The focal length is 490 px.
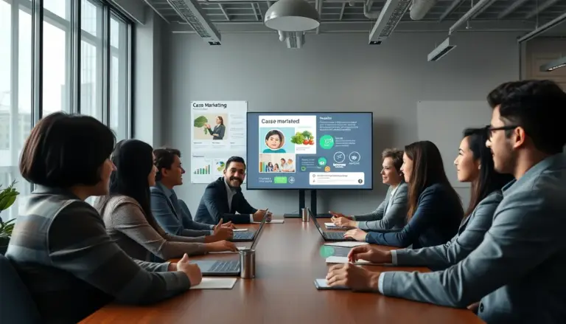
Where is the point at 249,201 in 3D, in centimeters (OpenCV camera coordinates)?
(-45, 52, 660)

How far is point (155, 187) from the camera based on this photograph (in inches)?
125

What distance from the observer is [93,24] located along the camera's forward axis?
5.34m

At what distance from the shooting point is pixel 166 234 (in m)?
2.82

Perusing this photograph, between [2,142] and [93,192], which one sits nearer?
[93,192]

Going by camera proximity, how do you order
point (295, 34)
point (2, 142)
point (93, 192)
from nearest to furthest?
point (93, 192) < point (2, 142) < point (295, 34)

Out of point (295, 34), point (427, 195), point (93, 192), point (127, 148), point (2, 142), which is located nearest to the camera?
point (93, 192)

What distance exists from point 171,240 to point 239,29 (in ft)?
14.5

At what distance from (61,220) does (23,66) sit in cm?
304

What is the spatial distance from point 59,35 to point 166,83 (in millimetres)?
2144

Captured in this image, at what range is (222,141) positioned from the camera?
21.5 feet

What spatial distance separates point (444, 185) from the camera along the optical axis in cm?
299

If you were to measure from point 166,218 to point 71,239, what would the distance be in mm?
1708

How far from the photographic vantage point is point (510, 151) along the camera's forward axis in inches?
61.4

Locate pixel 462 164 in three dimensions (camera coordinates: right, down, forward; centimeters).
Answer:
(91, 1, 250)

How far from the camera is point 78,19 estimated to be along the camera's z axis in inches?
191

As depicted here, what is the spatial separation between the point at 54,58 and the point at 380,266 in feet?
12.1

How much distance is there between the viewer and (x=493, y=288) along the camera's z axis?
1.45m

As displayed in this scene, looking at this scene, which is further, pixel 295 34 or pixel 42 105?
pixel 295 34

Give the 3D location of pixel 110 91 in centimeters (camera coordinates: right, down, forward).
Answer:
(-203, -83, 577)

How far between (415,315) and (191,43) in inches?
228

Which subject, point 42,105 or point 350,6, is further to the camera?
point 350,6

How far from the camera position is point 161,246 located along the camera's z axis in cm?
237
